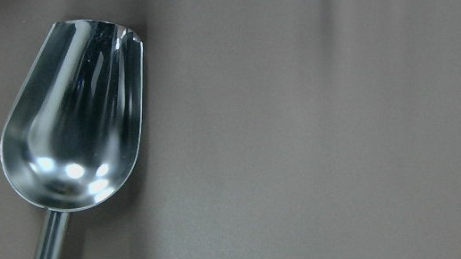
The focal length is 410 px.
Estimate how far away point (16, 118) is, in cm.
28.7
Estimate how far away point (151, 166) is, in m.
0.336
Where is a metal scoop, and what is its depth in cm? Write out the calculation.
Location: (74, 122)
Endpoints: (1, 140), (116, 191)
Apparent size = sqrt((116 - 1)^2 + (191 - 140)^2) = 126 px
Physical size: about 8.5 cm
Distance = focal length * physical size / apparent size = 410 * 8.5 / 126 = 27.7 cm
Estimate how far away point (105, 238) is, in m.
0.336
